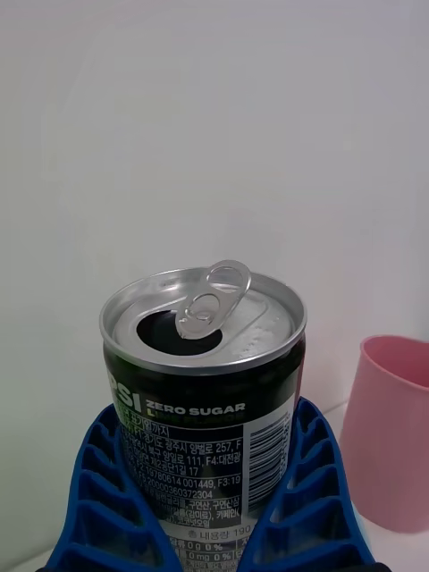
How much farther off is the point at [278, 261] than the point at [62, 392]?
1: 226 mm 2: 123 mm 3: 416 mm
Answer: 2: 123 mm
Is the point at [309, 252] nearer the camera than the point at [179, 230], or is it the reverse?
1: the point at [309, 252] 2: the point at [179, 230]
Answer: 2: the point at [179, 230]
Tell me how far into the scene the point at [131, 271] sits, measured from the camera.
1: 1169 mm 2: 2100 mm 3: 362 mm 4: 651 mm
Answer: 3: 362 mm
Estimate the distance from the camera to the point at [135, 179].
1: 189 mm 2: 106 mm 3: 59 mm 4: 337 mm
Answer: 4: 337 mm
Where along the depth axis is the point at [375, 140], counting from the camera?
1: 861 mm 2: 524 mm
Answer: 2: 524 mm
